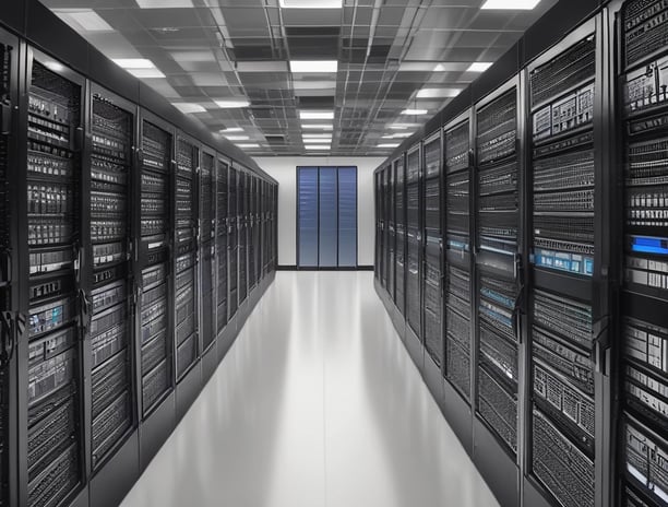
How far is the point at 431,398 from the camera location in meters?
3.91

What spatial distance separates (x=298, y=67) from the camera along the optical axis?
5426mm

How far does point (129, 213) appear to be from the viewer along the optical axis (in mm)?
2541

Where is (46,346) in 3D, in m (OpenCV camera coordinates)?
(-0.98, 0.32, 1.77)

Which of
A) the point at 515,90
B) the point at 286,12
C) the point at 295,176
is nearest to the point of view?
the point at 515,90

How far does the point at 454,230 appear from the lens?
3.33 meters

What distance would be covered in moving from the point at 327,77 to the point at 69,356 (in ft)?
15.0

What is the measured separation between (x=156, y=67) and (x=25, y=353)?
454 cm

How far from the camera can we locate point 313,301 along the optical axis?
28.2 feet

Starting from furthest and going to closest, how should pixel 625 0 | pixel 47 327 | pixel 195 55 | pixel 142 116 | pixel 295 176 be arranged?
pixel 295 176 → pixel 195 55 → pixel 142 116 → pixel 47 327 → pixel 625 0

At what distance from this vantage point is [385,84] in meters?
6.09

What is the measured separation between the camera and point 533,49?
1976 mm

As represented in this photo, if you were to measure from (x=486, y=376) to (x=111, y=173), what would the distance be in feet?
6.78

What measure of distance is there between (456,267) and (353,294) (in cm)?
603

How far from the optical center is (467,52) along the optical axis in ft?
16.3

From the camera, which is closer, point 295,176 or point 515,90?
point 515,90

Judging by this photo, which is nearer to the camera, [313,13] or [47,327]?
[47,327]

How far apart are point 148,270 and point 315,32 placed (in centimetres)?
258

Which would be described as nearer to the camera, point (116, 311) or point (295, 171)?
point (116, 311)

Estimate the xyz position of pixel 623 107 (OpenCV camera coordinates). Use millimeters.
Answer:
(760, -382, 1364)

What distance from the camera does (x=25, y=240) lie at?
153cm

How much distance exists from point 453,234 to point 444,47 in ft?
7.51

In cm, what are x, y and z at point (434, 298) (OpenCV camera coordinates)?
(78, 35, 400)
